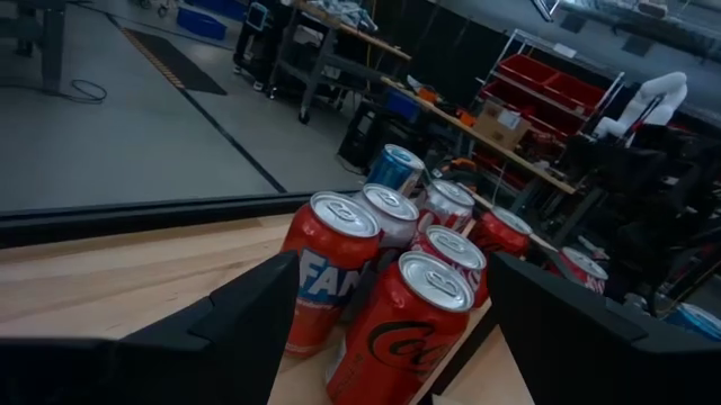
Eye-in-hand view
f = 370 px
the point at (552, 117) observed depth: 3.4 metres
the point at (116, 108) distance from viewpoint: 2.2 metres
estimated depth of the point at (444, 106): 3.0 metres
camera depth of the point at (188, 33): 4.5 metres
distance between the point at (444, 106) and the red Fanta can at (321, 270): 3.0 metres
